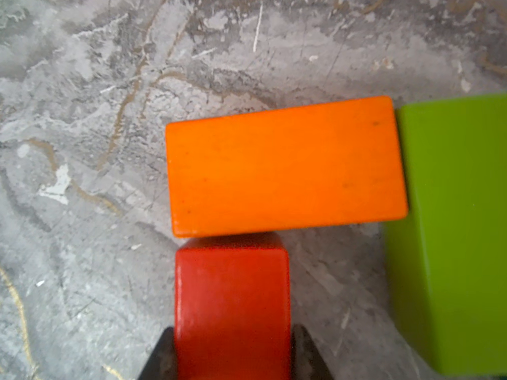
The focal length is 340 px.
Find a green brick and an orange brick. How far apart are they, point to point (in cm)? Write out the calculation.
Green brick: pixel (476, 295), depth ≈ 7.9 cm
Orange brick: pixel (294, 167), depth ≈ 8.7 cm
Difference across the image ≈ 4.9 cm
Depth difference = 8.7 - 7.9 = 0.8 cm
Straight-line distance = √(difference across the image² + depth difference²) = √(4.9² + 0.8²) = 5.0 cm
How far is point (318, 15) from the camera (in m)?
0.120
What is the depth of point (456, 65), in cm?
11.3
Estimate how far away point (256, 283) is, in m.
0.084
